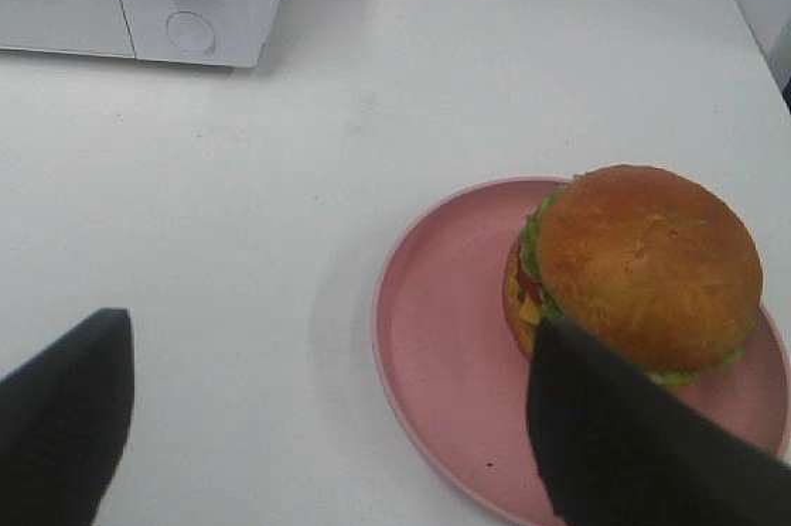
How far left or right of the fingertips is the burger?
12.9 cm to the right.
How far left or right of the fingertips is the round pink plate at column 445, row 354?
6.3 cm to the right.
